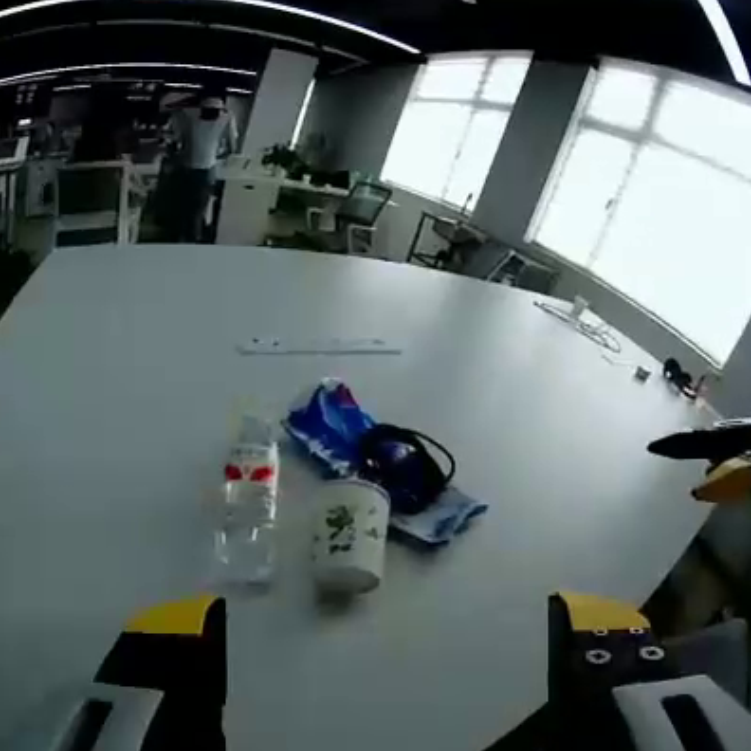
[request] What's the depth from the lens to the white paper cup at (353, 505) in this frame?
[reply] ~319 mm
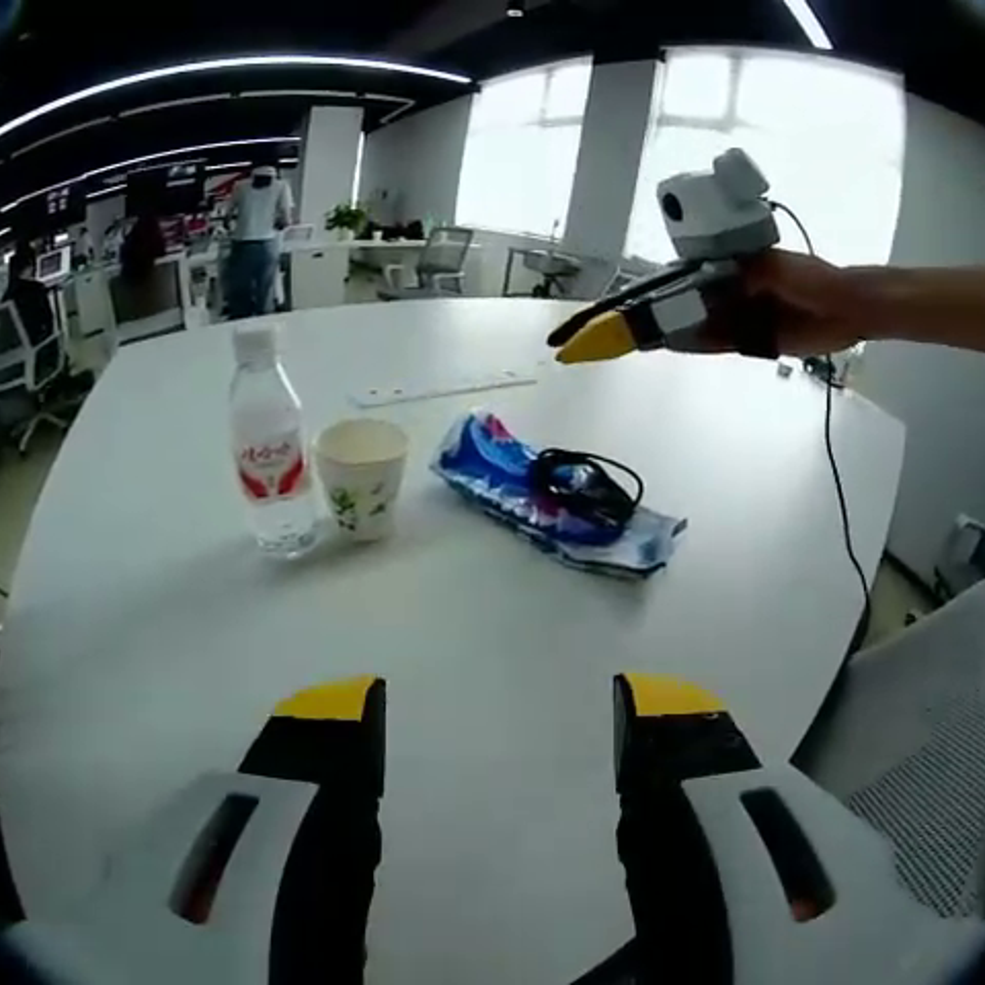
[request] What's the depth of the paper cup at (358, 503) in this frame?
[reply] ~306 mm
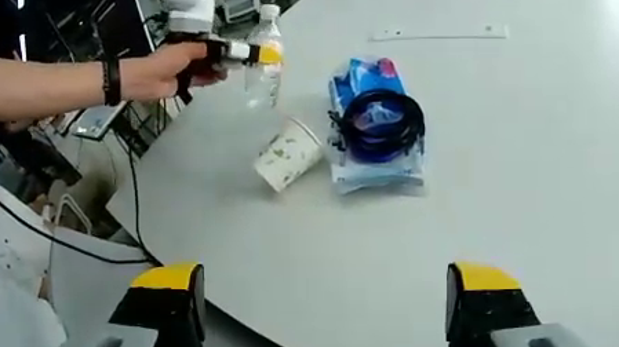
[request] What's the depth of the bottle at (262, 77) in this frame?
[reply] ~434 mm
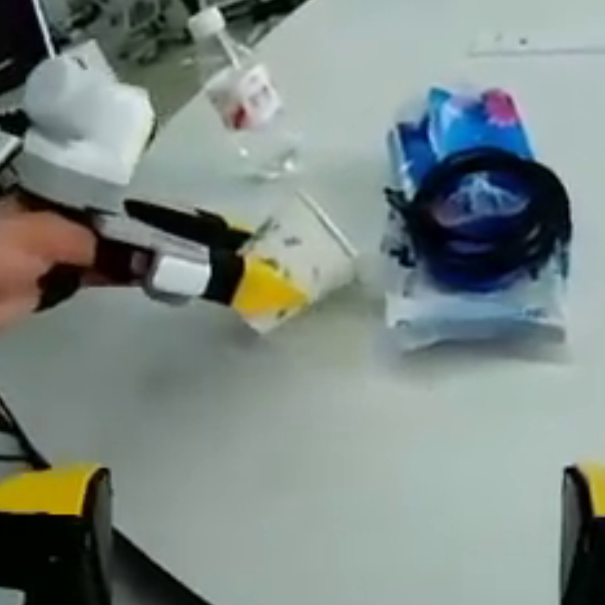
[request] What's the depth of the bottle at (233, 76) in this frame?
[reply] ~469 mm
